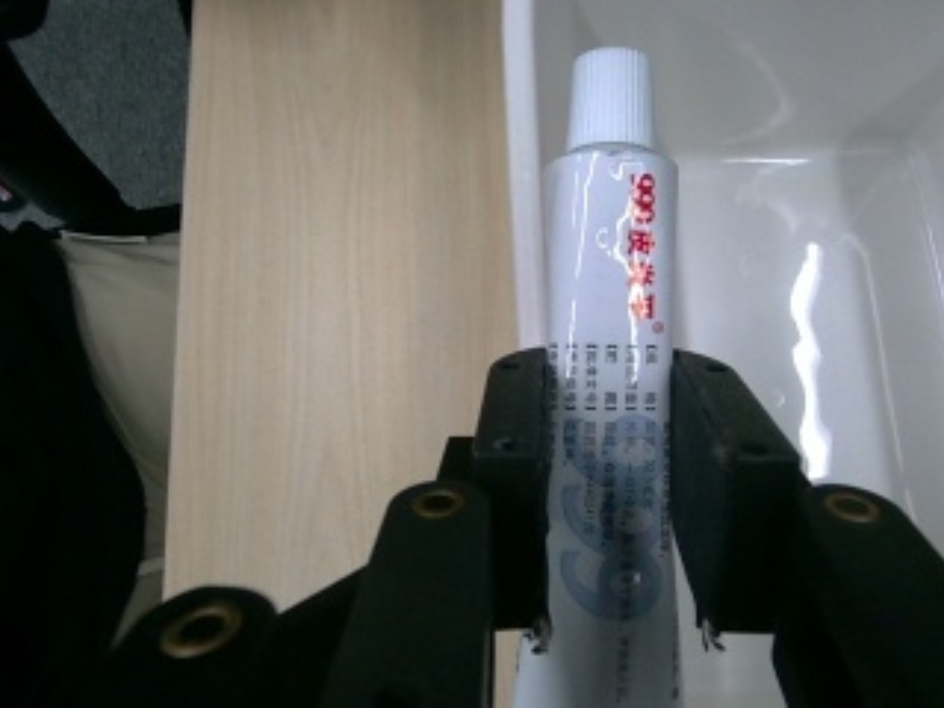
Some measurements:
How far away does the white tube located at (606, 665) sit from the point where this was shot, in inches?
Maybe 3.6 inches.
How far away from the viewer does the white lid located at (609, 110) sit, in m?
I'd say 0.110 meters.
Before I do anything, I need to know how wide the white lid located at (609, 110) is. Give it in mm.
The white lid located at (609, 110): about 14 millimeters.
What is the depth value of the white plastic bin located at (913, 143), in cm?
The depth is 27.3 centimeters.
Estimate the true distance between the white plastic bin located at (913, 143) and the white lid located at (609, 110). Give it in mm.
Somewhere around 225 millimeters.
